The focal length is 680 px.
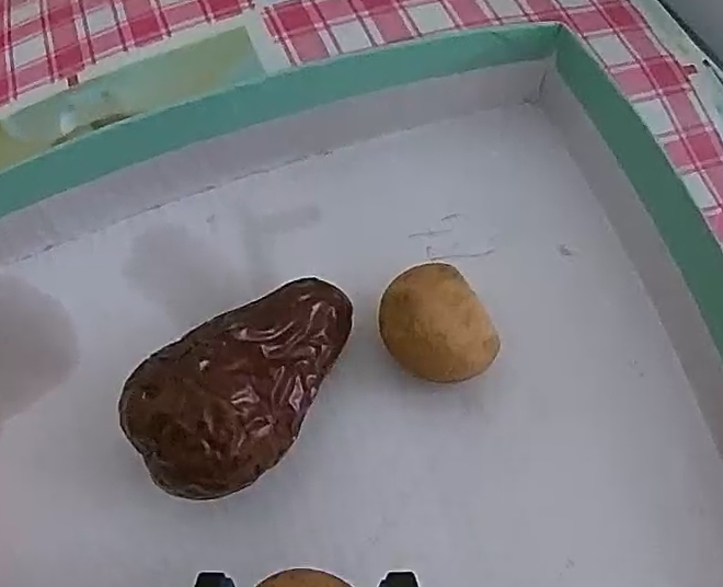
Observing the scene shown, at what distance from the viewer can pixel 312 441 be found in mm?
144

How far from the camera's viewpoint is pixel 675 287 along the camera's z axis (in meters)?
0.152

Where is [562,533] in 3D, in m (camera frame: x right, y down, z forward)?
(0.045, 0.051, 0.136)

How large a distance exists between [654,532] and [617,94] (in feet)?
0.344

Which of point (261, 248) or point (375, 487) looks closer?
point (375, 487)

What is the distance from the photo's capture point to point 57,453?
0.142m

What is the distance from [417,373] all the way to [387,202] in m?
0.050

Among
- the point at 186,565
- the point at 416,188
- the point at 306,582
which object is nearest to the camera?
the point at 306,582

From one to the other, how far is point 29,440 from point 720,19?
25.6cm

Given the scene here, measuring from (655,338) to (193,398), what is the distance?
0.365 ft

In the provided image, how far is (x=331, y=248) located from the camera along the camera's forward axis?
0.545 feet

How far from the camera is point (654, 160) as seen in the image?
0.150 meters

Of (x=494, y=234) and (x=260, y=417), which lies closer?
(x=260, y=417)

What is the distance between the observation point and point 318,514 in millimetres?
138

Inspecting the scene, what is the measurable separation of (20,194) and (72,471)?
0.231 feet

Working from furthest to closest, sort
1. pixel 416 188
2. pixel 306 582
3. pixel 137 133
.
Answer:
pixel 416 188, pixel 137 133, pixel 306 582

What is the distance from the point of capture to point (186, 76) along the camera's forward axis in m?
0.189

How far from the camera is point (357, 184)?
174mm

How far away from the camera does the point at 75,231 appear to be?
0.167 meters

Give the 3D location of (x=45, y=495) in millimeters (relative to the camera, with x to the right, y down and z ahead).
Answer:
(-73, 45, 138)

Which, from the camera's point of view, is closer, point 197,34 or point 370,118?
point 370,118

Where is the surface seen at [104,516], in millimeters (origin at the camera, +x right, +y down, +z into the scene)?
(-57, 49, 136)

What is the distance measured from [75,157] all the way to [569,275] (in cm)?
12.4
